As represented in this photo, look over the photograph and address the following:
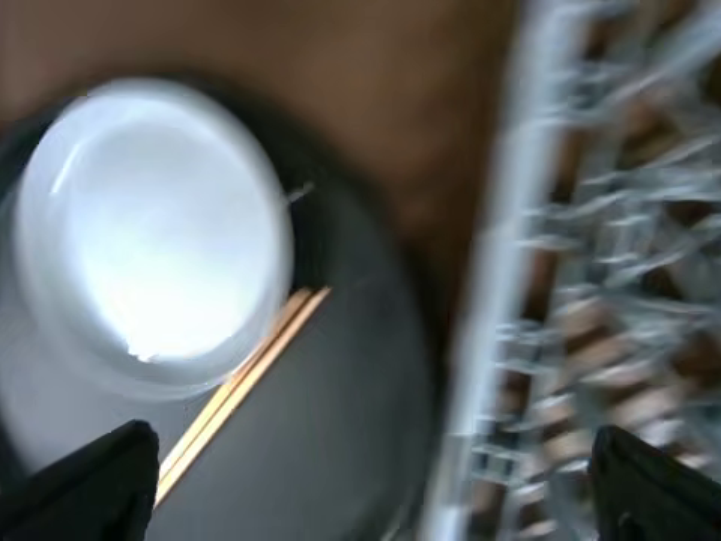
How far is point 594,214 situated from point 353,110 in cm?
14.2

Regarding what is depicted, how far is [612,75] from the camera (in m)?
0.232

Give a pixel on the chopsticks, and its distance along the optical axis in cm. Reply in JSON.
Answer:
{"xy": [233, 391], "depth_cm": 32.2}

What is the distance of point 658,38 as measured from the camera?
0.740 feet

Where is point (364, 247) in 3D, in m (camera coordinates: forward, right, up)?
(0.284, 0.003, 0.014)

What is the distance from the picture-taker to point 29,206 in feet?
1.050

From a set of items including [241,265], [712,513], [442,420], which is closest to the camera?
[712,513]

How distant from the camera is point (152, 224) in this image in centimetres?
31.9

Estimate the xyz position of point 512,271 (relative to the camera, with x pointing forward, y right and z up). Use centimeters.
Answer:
(17.2, 5.4, 0.0)

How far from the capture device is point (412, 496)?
29.4 cm

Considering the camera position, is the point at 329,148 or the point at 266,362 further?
the point at 266,362

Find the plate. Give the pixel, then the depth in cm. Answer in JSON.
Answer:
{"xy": [152, 241], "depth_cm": 32.1}

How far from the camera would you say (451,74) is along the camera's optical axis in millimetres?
262

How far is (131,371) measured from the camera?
0.327 meters

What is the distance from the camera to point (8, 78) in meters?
0.338

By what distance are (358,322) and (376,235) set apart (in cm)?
5.4

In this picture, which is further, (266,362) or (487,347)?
(266,362)

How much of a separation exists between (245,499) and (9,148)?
28.2 cm

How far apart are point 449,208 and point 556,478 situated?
16.6 centimetres
